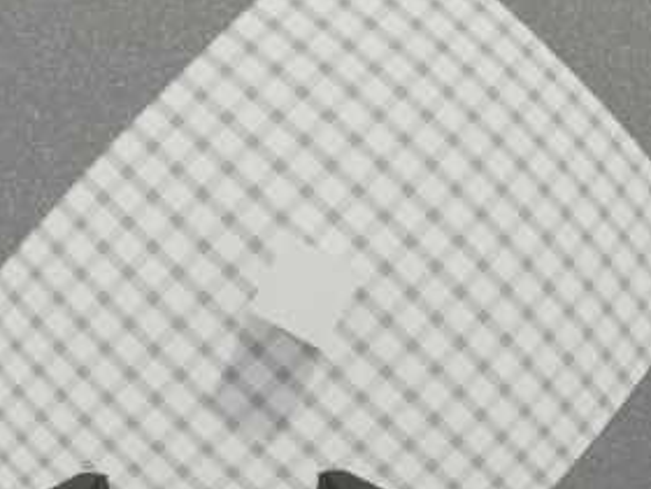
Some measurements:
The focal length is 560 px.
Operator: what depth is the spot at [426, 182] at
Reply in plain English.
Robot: From the look of it, the spot at [426, 182] is 200 millimeters from the camera.
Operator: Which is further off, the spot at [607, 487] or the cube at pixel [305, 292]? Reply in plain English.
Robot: When the spot at [607, 487] and the cube at pixel [305, 292] are compared by camera distance, the farther is the spot at [607, 487].
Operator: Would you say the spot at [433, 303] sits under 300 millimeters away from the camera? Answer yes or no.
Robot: Yes.
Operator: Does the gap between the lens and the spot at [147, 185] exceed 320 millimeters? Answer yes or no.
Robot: No.
